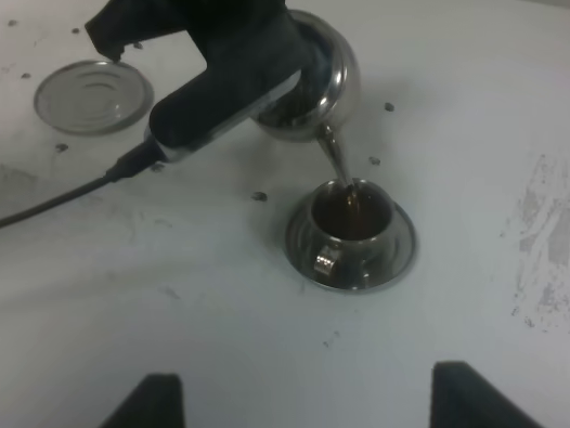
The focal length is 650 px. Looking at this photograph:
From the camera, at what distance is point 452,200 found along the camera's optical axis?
495 mm

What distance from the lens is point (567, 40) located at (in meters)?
0.638

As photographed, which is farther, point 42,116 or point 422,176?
point 42,116

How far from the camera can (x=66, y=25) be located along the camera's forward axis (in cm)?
65.5

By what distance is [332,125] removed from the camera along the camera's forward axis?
38.2cm

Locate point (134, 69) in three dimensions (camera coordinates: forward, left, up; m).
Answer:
(0.599, 0.137, 0.131)

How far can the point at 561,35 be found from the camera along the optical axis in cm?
64.4

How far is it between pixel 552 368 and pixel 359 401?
0.120 metres

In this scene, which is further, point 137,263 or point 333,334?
point 137,263

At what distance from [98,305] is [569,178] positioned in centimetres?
36.2

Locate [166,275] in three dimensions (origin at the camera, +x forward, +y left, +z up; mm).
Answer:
(448, 82, -43)

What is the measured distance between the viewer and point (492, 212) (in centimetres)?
48.7

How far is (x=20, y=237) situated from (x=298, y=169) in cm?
21.4

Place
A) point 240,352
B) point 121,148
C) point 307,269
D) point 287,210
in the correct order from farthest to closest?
point 121,148 > point 287,210 > point 307,269 > point 240,352

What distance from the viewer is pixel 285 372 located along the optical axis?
39.8 cm

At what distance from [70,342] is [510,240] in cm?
30.8

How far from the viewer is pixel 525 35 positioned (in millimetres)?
644
